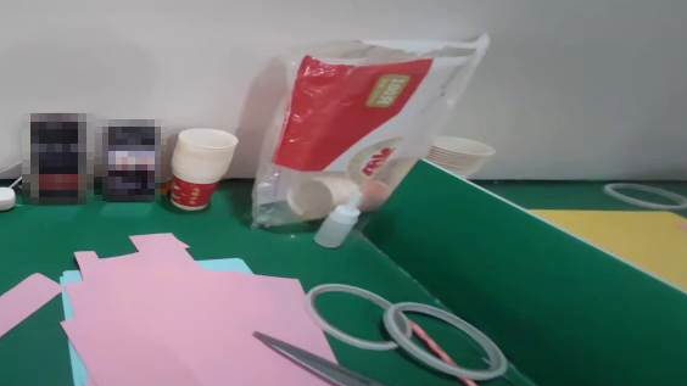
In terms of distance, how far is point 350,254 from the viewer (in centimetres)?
59.0

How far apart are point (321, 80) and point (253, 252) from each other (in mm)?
266

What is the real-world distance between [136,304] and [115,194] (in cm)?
25.8

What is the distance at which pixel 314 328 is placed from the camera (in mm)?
442

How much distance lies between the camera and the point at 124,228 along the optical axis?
0.47 meters

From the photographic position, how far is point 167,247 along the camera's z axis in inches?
18.55

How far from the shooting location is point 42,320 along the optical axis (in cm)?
30.1

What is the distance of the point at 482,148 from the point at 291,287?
392 mm

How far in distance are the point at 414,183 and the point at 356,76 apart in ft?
0.60

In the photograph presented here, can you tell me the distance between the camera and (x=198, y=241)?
502 mm

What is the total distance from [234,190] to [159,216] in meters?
0.15

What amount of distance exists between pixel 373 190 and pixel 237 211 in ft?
0.59

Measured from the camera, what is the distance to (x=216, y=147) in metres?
0.49

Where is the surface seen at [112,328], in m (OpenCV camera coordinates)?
(-0.181, 0.172, 0.332)

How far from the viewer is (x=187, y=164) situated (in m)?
0.49

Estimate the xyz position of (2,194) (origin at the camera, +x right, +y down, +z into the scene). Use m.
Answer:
(-0.407, 0.004, 0.412)

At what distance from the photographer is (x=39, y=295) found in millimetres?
323

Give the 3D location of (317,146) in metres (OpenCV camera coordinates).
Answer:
(-0.021, -0.068, 0.511)
